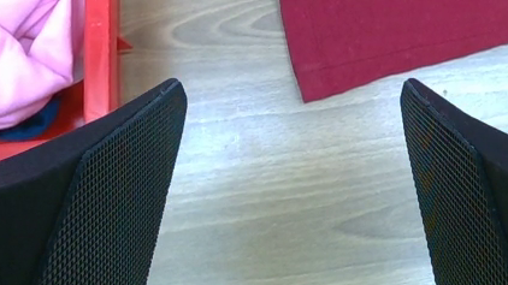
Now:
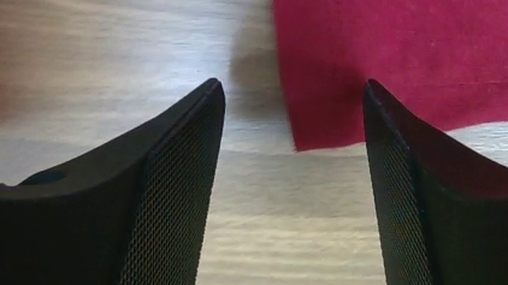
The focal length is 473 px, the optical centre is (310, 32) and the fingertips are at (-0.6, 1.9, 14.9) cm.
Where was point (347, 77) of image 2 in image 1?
[322, 62]
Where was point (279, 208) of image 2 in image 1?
[296, 147]
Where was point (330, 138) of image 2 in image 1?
[318, 95]
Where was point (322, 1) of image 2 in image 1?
[306, 29]
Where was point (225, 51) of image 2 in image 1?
[263, 60]
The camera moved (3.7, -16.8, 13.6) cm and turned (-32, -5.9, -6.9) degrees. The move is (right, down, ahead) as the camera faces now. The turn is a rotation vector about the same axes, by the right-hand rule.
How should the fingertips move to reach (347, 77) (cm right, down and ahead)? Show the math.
Same point in image 1: (322, 62)
Lens distortion: small
Without the rotation = (322, 62) rotated by (32, 5.9, 6.9) degrees = (391, -219)
Shift in y = -219 - 77 = -296 px
Pixels from centre = -219 - 32 = -251 px
Depth = (focal length * move down - pixels from centre * move ahead) / shift = (473 * (-16.8) - (-251) * 13.6) / (-296) = (-7946.4 - (-3413.6)) / (-296) = -4532.8 / (-296) = 15.3 cm
Right of the camera = (x - centre x) * depth / focal length = (347 - 310) * 15.3 / 473 = 1.2 cm
Down from the camera = (y - centre y) * depth / focal length = (77 - 32) * 15.3 / 473 = 1.5 cm
From the fingertips = (right, down, depth) - fingertips = (1.2, 1.5, 15.3) - (-0.6, 1.9, 14.9) = (1.8, -0.4, 0.4) cm
Between the fingers? maybe
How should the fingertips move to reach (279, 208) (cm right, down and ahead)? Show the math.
Same point in image 1: (296, 147)
Lens distortion: small
Without the rotation = (296, 147) rotated by (32, 5.9, 6.9) degrees = (349, -124)
Shift in y = -124 - 208 = -332 px
Pixels from centre = -124 - 32 = -156 px
Depth = (focal length * move down - pixels from centre * move ahead) / shift = (473 * (-16.8) - (-156) * 13.6) / (-332) = (-7946.4 - (-2121.6)) / (-332) = -5824.8 / (-332) = 17.5 cm
Right of the camera = (x - centre x) * depth / focal length = (279 - 310) * 17.5 / 473 = -1.1 cm
Down from the camera = (y - centre y) * depth / focal length = (208 - 32) * 17.5 / 473 = 6.5 cm
From the fingertips = (right, down, depth) - fingertips = (-1.1, 6.5, 17.5) - (-0.6, 1.9, 14.9) = (-0.5, 4.6, 2.6) cm
Between the fingers? no
